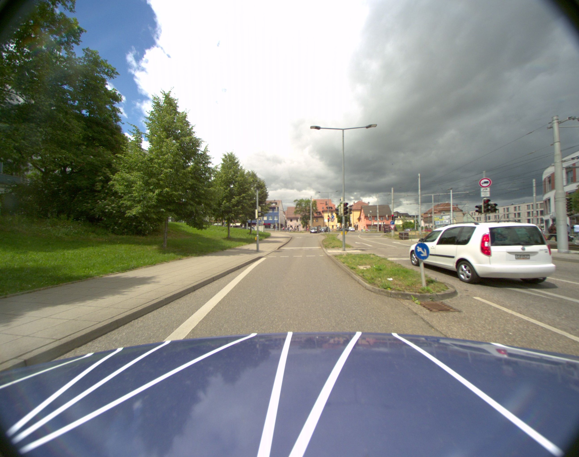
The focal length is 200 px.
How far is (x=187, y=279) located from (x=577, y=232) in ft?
110

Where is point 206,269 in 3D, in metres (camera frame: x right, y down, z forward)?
(-3.35, 1.54, 8.08)

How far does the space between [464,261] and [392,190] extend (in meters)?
26.6

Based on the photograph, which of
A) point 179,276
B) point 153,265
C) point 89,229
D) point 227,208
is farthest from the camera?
point 227,208

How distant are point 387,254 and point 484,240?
892 cm

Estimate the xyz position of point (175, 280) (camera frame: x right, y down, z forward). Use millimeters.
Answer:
(-3560, 1535, 6294)

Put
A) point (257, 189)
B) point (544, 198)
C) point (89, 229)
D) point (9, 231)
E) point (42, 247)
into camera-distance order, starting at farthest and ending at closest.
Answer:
point (544, 198) > point (257, 189) > point (89, 229) > point (9, 231) > point (42, 247)

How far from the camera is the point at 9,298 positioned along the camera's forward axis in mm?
4487

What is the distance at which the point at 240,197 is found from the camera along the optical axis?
65.3 ft

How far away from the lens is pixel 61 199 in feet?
50.6

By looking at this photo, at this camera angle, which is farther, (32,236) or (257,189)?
(257,189)

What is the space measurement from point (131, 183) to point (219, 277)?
7.32 metres

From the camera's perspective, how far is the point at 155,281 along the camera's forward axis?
6.13 metres

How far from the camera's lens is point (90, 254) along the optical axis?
913 centimetres

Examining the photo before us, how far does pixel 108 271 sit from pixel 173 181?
5.23 meters

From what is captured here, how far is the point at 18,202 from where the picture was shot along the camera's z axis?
14253 mm

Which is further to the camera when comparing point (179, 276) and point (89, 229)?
point (89, 229)

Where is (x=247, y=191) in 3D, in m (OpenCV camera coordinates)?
(-4.22, -3.82, 19.93)

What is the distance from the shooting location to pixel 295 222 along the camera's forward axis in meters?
70.3

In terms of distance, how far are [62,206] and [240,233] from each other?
17.0 m

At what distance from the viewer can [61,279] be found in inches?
224

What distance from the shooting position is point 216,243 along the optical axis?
17.0 meters

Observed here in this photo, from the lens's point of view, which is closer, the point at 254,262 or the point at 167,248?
the point at 254,262
